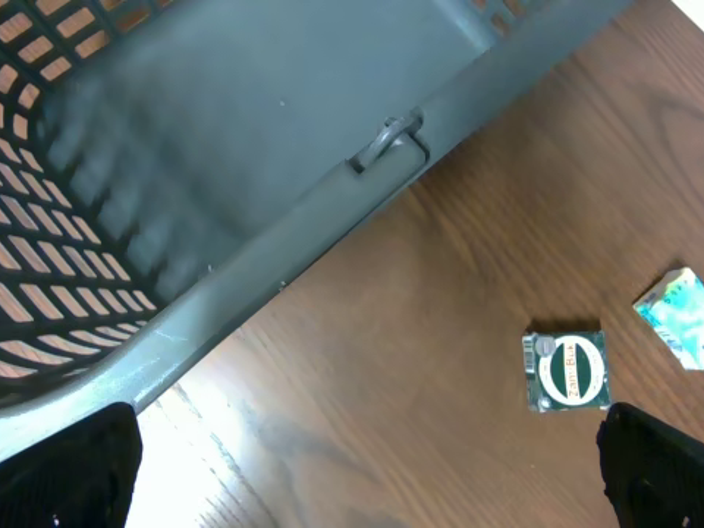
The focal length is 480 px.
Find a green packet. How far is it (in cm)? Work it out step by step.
Location: (565, 357)
Edge pixels: (526, 373), (608, 368)
Span in the image = √((608 − 526)² + (373 − 368)²) = 82 px
True span ≈ 6.7 cm
Depth = focal length × true span / span in the image = 480 × 6.7 / 82 = 39.2 cm
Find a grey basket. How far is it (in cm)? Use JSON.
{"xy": [129, 185], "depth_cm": 38.9}
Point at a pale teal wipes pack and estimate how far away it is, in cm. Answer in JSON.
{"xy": [679, 308], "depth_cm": 39.2}
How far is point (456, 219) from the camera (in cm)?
41.9
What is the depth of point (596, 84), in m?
0.455
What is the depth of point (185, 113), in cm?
40.2
